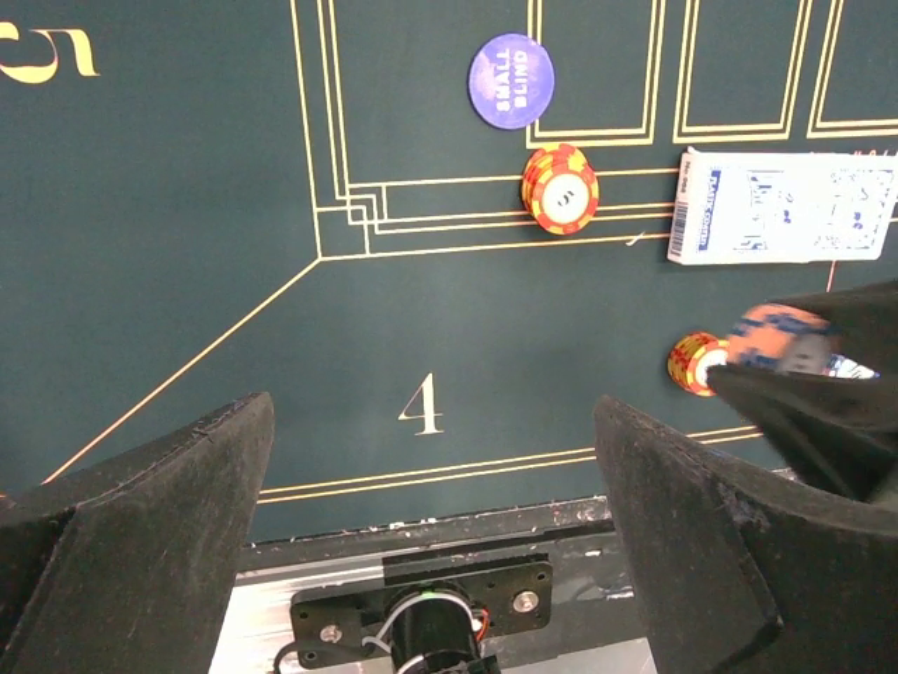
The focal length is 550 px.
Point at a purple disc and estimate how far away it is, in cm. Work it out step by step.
Pixel: (512, 73)
Edges: (469, 81), (553, 81)
Size in pixels = 553 - 469 = 84 px
Actual size ≈ 4.7 cm
Distance from the camera = focal length * actual size / size in pixels = 550 * 4.7 / 84 = 30.8 cm
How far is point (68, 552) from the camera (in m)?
0.070
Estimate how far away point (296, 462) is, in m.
0.359
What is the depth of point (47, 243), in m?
0.289
